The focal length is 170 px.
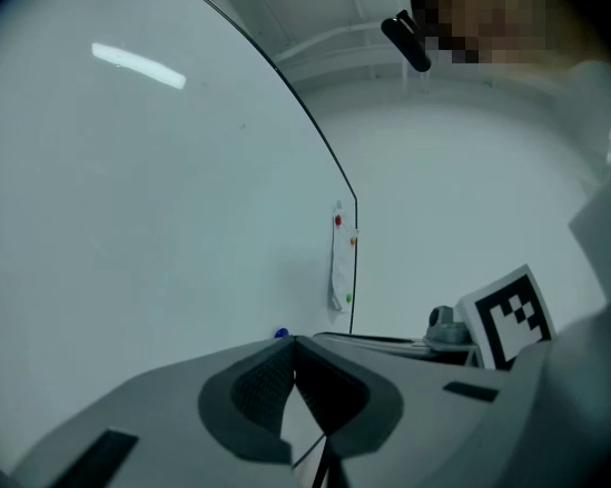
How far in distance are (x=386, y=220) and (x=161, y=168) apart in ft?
3.04

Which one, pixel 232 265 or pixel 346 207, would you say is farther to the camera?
pixel 346 207

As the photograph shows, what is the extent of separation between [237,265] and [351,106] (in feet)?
5.78

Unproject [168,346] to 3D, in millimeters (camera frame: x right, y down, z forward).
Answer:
(-112, 84, 99)

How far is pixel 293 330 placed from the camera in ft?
0.84

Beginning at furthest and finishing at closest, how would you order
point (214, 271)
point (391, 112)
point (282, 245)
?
point (391, 112) → point (282, 245) → point (214, 271)

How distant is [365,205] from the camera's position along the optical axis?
36.19 inches

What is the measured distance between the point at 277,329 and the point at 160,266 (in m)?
0.18

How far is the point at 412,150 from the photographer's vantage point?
94.2 cm

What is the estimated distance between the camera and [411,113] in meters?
1.05

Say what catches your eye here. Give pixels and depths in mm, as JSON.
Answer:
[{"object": "magnet", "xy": [282, 331], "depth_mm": 222}]

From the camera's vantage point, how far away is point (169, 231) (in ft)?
0.37

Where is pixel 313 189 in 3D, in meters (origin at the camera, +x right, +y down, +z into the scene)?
(0.018, -0.119, 0.359)

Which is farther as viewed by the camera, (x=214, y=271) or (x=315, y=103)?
(x=315, y=103)

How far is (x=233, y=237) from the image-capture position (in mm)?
172

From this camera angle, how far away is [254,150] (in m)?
0.21

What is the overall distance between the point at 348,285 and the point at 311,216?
305mm

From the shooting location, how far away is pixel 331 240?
0.42m
